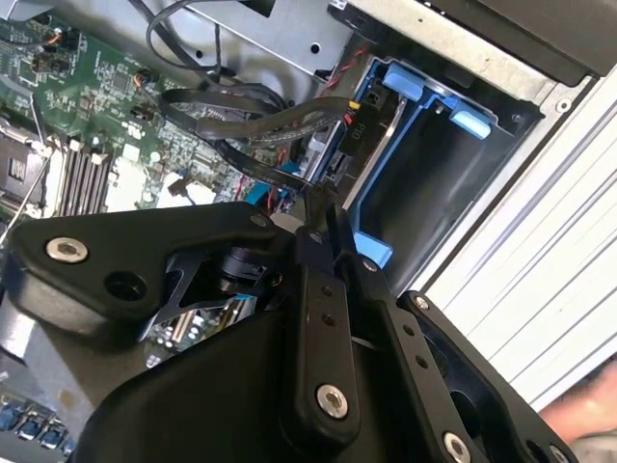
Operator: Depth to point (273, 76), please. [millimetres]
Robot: 299 millimetres, roughly.
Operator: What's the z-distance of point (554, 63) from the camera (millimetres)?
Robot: Its depth is about 134 millimetres.
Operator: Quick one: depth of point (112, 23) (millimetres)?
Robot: I'd estimate 301 millimetres.
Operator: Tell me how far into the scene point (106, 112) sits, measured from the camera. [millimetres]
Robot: Close to 321 millimetres.
